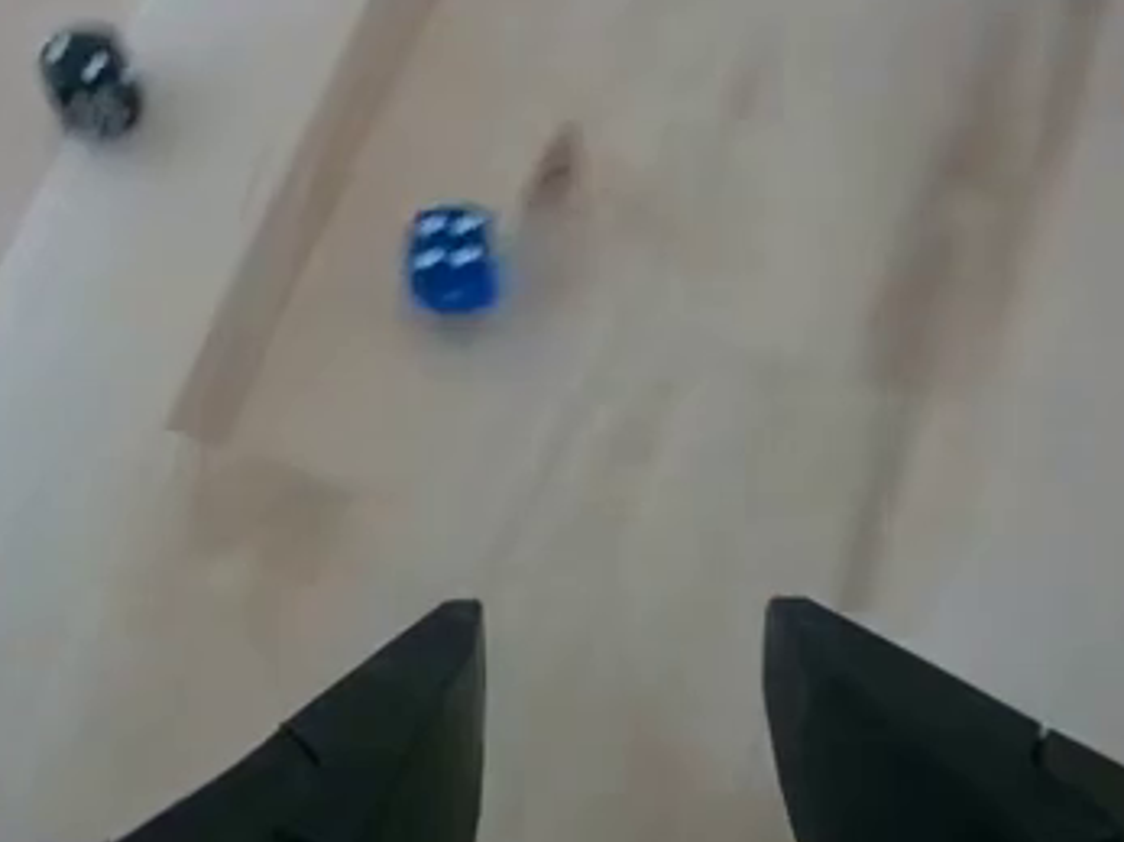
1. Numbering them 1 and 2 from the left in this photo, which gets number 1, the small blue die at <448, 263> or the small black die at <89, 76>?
The small black die
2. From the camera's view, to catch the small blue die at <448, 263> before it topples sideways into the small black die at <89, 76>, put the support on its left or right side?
Left
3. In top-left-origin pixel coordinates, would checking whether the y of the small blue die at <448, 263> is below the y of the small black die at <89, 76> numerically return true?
No
